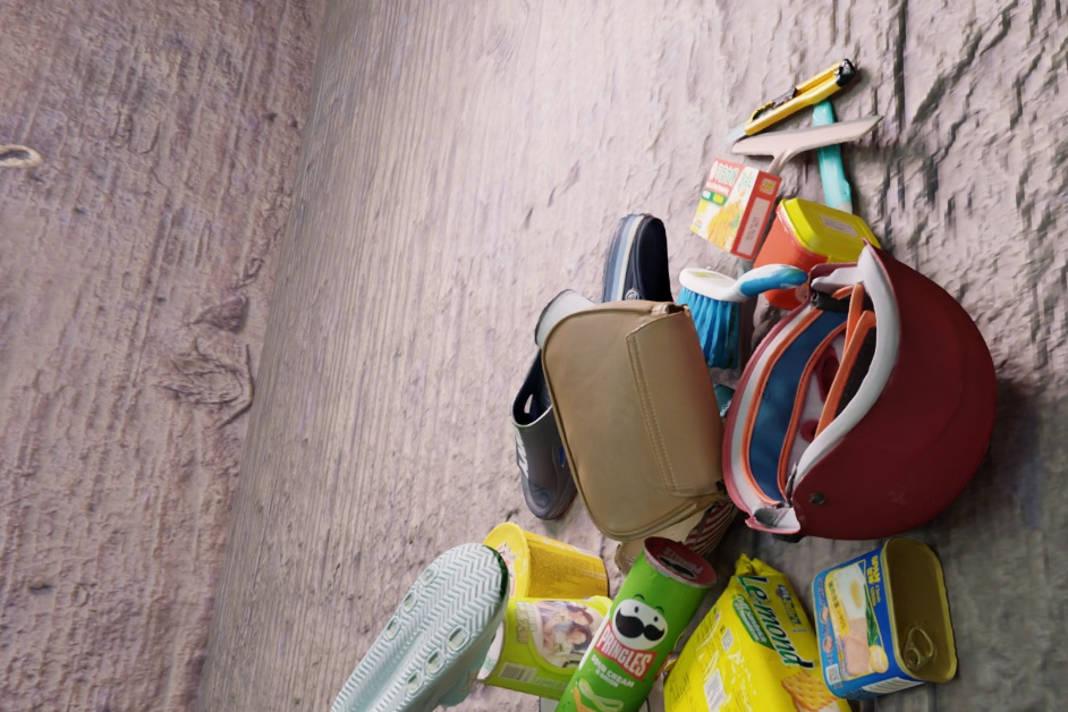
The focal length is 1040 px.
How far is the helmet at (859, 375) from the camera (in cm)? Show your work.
Edges: (867, 244), (867, 538)
True span across the view ≈ 21.5 cm
Span in the image = 538 − 244 = 294 px
Distance from the camera = focal length × true span ÷ span in the image = 1040 × 21.5 ÷ 294 = 76.1 cm
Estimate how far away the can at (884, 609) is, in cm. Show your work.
Edges: (887, 540), (911, 688)
True span across the view ≈ 10.9 cm
Span in the image = √((911 − 887)² + (688 − 540)²) = 150 px
Distance from the camera = focal length × true span ÷ span in the image = 1040 × 10.9 ÷ 150 = 75.6 cm
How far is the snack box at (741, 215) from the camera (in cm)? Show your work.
Edges: (752, 166), (724, 251)
True span across the view ≈ 8.5 cm
Span in the image = √((752 − 724)² + (251 − 166)²) = 89 px
Distance from the camera = focal length × true span ÷ span in the image = 1040 × 8.5 ÷ 89 = 99.3 cm
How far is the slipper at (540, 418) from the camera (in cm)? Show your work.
Edges: (563, 291), (542, 520)
True span across the view ≈ 27.1 cm
Span in the image = √((563 − 542)² + (520 − 291)²) = 230 px
Distance from the camera = focal length × true span ÷ span in the image = 1040 × 27.1 ÷ 230 = 122.5 cm
